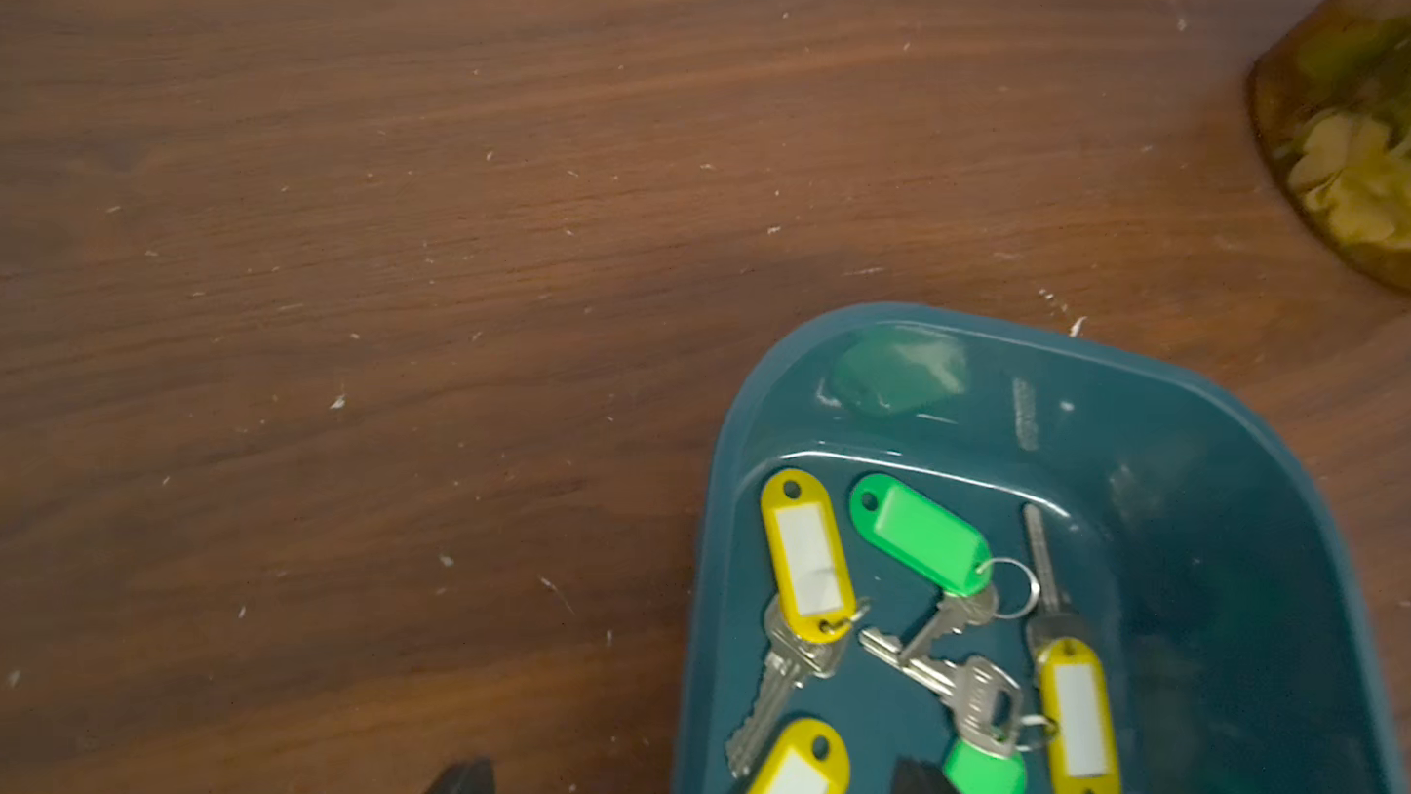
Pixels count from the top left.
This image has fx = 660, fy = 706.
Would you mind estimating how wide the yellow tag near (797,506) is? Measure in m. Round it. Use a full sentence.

The span of the yellow tag near (797,506) from edge to edge is 0.02 m.

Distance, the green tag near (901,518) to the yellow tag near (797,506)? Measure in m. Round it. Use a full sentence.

The Euclidean distance from the green tag near (901,518) to the yellow tag near (797,506) measures 0.03 m.

